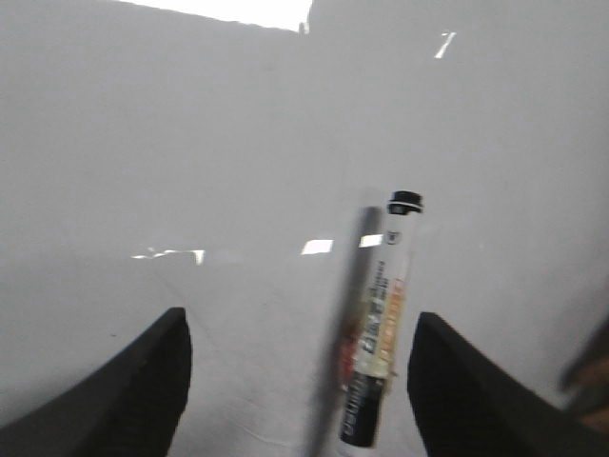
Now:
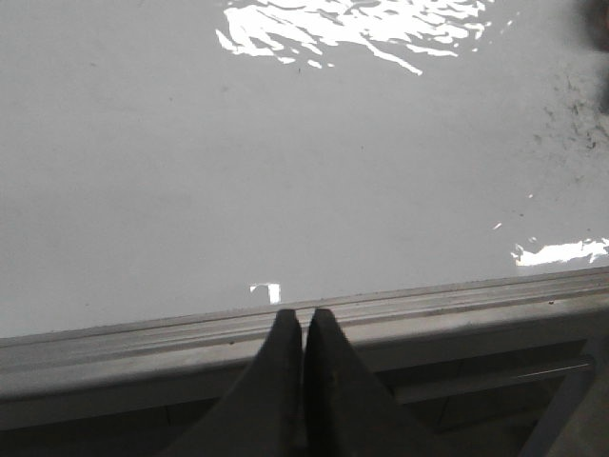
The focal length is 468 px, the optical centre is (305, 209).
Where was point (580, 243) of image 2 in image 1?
out of view
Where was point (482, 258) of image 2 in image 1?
out of view
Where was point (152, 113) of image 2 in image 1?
out of view
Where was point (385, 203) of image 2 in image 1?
out of view
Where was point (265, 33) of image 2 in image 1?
out of view
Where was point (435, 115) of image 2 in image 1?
out of view
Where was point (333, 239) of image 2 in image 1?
out of view
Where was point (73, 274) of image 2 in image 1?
out of view
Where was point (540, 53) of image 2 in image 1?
out of view
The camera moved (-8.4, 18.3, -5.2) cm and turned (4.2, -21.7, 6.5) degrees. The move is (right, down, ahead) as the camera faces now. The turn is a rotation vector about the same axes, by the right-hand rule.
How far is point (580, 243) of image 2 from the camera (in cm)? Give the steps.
Same point in image 1: out of view, so can't triangulate
Depth by eye ≈ 19.5 cm
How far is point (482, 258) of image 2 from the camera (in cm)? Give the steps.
Same point in image 1: out of view, so can't triangulate
Depth by eye ≈ 18.5 cm
